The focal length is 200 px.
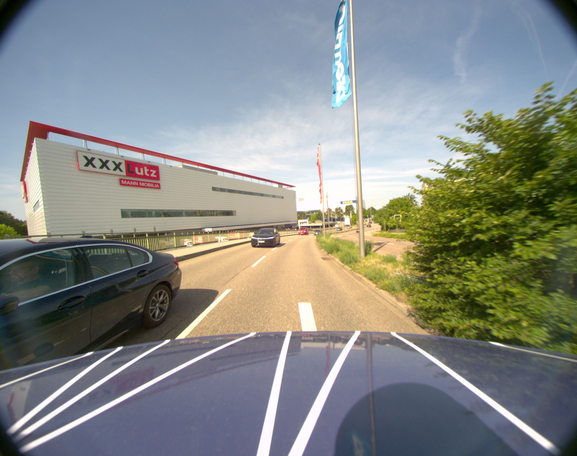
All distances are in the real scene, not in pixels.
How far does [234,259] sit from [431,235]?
931cm

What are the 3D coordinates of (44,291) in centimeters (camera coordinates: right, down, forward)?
(-261, 65, 215)

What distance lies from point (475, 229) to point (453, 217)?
2.56ft

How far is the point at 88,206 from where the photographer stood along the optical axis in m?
49.0

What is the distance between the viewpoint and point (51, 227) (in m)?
43.7

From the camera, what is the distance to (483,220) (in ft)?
7.05

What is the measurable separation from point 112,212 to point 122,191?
250 inches

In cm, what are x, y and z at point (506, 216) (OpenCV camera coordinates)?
(214, -13, 200)

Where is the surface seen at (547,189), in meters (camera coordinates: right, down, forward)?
(2.20, -0.34, 1.73)

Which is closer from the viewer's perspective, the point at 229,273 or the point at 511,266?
the point at 511,266

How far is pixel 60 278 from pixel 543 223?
5.18 meters

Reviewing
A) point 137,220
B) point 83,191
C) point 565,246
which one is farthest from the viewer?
point 137,220

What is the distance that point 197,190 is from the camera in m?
75.2

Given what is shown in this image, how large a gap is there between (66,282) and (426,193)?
414 centimetres

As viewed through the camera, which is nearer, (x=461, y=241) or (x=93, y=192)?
(x=461, y=241)

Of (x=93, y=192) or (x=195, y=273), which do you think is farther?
(x=93, y=192)

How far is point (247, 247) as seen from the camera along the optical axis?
17.4m

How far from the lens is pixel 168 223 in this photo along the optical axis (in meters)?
65.5

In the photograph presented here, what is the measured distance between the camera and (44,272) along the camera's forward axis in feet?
6.60

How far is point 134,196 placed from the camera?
57334 millimetres

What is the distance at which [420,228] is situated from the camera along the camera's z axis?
290 centimetres

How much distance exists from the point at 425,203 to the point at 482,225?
68 centimetres

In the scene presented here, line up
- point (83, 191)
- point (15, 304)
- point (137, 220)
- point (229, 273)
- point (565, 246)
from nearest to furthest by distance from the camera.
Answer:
1. point (565, 246)
2. point (15, 304)
3. point (229, 273)
4. point (83, 191)
5. point (137, 220)
